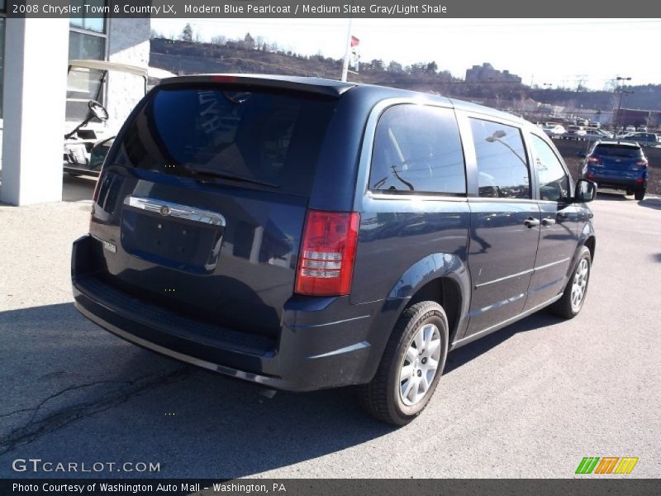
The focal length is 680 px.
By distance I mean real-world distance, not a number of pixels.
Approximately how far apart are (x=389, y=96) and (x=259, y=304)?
137 centimetres

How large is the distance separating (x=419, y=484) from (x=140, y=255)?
6.15ft

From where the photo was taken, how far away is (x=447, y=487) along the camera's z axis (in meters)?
3.35

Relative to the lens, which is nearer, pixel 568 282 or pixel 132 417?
pixel 132 417

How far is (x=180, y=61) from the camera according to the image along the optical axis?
1645 centimetres

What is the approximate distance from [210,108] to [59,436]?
1.85m

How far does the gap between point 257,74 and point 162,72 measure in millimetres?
12156

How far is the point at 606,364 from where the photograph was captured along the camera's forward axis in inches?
212

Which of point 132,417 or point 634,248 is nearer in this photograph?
point 132,417

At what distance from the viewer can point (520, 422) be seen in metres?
4.18

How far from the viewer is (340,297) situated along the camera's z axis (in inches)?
128

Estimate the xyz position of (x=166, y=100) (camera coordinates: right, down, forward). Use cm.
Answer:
(-96, -86, 395)

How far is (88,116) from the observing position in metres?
12.0

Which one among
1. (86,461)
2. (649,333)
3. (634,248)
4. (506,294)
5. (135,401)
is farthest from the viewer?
(634,248)

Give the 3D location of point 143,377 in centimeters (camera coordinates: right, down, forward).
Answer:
(-116, 80, 418)

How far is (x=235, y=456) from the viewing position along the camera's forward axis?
3395mm

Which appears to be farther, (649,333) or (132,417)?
(649,333)

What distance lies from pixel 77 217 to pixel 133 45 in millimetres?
7303

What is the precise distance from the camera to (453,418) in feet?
13.6

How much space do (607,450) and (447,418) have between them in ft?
3.04

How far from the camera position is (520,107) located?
78.9 m

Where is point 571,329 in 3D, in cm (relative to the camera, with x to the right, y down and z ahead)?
(227, 77, 638)

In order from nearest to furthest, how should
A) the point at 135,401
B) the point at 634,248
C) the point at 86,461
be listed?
the point at 86,461 → the point at 135,401 → the point at 634,248
